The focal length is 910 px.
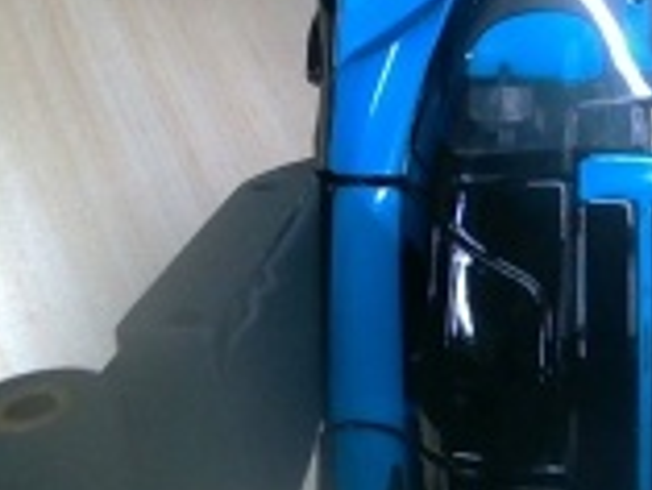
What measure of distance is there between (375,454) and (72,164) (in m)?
0.123

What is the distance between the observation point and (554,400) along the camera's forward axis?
0.070m

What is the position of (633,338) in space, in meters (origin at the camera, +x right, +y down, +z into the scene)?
(0.024, 0.007, 0.068)

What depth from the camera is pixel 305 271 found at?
0.079m

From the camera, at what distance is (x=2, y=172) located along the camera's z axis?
0.624 feet

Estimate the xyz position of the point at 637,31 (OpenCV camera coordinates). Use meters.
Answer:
(0.026, -0.018, 0.073)

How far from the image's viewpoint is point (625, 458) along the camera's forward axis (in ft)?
0.223

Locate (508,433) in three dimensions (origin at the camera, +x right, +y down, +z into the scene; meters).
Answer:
(0.015, 0.015, 0.072)

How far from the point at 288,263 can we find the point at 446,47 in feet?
0.076

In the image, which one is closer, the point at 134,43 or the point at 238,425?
the point at 238,425

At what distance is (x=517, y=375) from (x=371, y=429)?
0.014 m

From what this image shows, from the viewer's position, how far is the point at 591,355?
0.227 feet

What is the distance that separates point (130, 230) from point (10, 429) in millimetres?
117

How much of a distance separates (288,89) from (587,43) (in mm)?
107

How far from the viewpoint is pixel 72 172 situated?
0.610 feet

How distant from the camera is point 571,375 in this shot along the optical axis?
0.070 meters

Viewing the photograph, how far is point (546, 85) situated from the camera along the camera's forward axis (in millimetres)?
75

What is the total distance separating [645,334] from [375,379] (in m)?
0.024

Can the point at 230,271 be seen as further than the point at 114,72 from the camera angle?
No

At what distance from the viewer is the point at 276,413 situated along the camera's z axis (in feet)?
0.246

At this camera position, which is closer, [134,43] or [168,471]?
[168,471]
